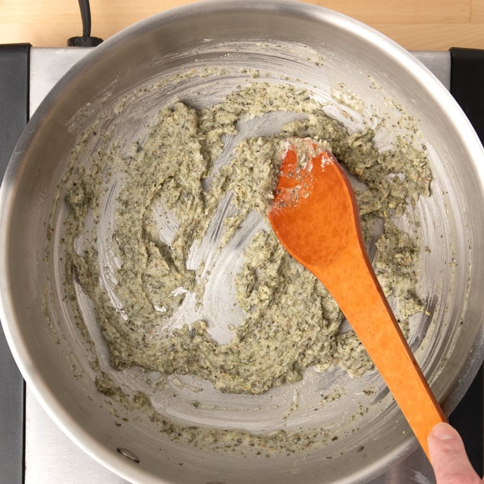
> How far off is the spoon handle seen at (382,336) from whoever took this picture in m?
0.416 metres
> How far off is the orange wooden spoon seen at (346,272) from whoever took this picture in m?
0.436 metres
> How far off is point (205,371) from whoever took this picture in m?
0.488 metres
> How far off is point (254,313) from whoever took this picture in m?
0.483 metres
